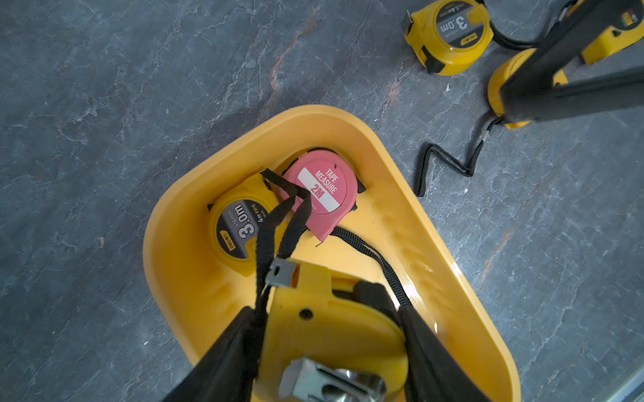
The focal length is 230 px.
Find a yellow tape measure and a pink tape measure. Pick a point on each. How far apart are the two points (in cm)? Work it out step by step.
Yellow tape measure: at (448, 31), depth ~ 18.6 cm
Pink tape measure: at (320, 172), depth ~ 18.0 cm
Difference across the image ~ 15.2 cm
Depth difference = 18.6 - 18.0 = 0.6 cm
Distance = sqrt(difference across the image**2 + depth difference**2) = sqrt(15.2**2 + 0.6**2) = 15.2 cm
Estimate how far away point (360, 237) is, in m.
0.20
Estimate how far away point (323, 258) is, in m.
0.20
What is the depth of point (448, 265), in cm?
14.1
